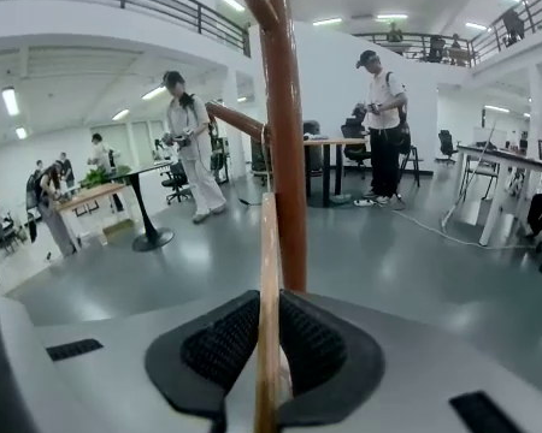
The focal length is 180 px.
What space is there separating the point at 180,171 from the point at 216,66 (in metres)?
2.32

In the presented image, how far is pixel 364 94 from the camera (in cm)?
307.8

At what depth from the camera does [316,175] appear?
3.63 m

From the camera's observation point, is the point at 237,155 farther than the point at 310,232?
Yes

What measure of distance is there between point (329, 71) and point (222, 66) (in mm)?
2299

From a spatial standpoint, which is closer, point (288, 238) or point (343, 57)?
point (288, 238)

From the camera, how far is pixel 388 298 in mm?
913

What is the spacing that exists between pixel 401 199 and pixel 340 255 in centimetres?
159.8

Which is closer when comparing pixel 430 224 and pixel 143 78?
pixel 430 224

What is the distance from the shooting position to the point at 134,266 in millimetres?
1379

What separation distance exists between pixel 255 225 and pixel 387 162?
5.811 feet

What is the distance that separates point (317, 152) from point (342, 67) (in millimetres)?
1963

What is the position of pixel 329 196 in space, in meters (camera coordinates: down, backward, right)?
(-0.259, -2.356, 0.781)

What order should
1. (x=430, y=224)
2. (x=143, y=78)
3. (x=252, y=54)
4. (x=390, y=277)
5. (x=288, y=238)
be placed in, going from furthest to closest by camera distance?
(x=252, y=54) → (x=143, y=78) → (x=430, y=224) → (x=390, y=277) → (x=288, y=238)

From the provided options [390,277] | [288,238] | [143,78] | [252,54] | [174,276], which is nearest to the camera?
[288,238]

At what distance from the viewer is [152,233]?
169.3 centimetres

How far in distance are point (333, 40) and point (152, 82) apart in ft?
13.75

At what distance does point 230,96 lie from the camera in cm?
340.0

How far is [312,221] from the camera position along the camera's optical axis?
1.87 m

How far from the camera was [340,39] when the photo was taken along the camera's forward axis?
8.938 ft

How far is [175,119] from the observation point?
5.663 ft

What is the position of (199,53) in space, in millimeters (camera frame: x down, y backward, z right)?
(-2876, -2385, -1284)

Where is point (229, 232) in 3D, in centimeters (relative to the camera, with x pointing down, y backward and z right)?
(17.0, -184.5, -42.5)
